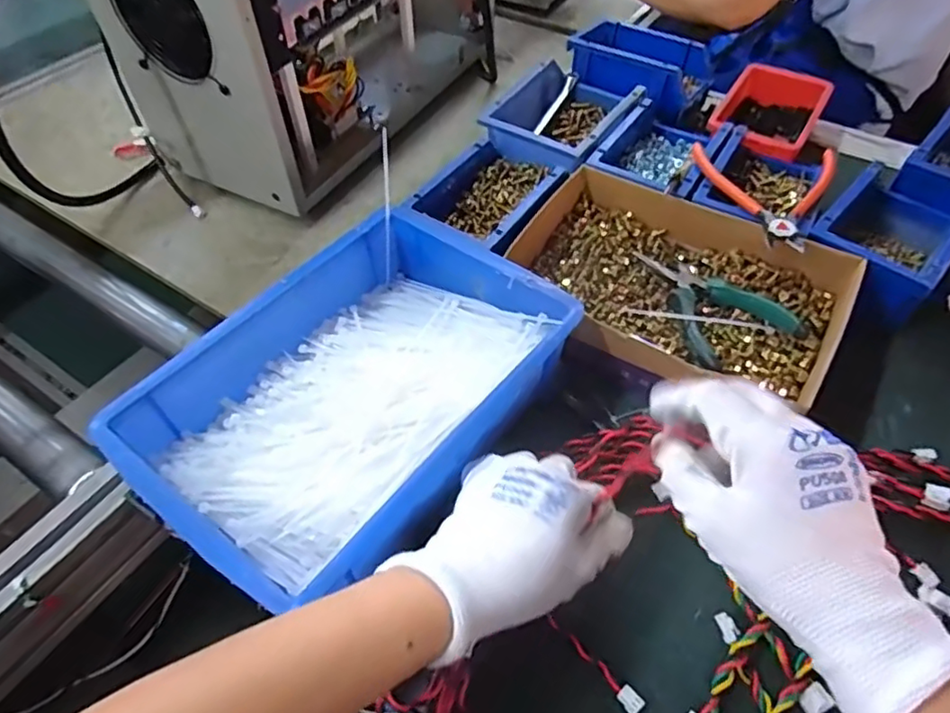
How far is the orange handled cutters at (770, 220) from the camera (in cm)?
52.5
